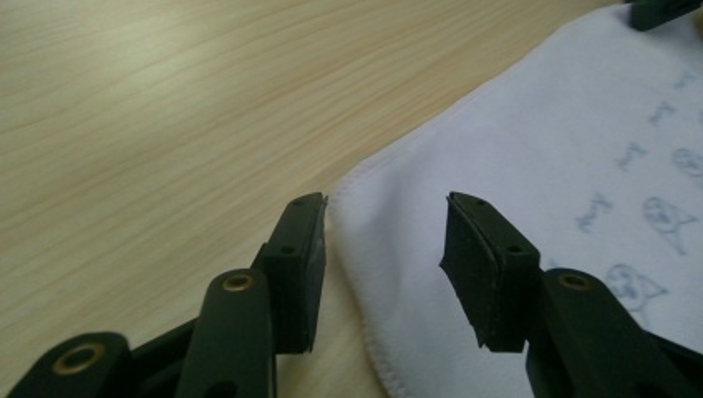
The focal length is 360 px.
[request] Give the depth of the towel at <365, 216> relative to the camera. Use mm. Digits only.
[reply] 128
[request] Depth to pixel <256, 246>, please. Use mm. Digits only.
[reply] 129
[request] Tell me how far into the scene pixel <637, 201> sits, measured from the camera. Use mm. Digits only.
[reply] 168
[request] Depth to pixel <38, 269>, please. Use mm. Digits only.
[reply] 112
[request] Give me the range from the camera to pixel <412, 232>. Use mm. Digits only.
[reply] 126
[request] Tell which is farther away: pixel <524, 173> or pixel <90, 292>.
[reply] pixel <524, 173>
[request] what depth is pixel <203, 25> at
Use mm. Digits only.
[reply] 184
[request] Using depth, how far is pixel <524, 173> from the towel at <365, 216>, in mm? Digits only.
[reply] 84
